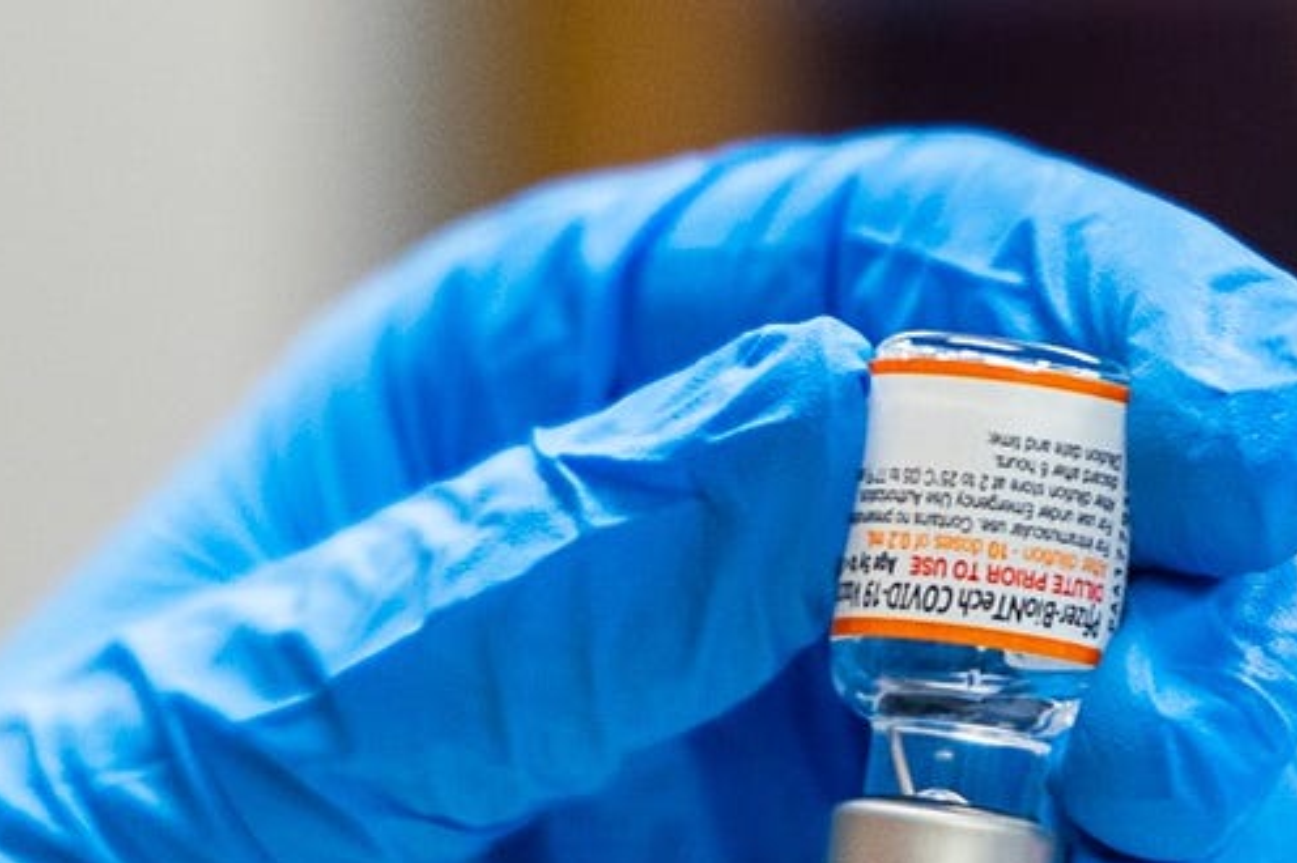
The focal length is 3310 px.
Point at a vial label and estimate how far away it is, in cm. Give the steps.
Pixel: (989, 511)
Edge pixels: (984, 362), (992, 647)
Apparent size = sqrt((992 - 984)^2 + (647 - 362)^2) = 285 px
Physical size: about 1.6 cm
Depth = focal length * physical size / apparent size = 3310 * 1.6 / 285 = 18.6 cm
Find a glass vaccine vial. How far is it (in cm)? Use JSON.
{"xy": [974, 615], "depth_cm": 18.3}
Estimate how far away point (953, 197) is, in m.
0.218
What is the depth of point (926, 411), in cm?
18.7
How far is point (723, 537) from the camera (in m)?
0.199
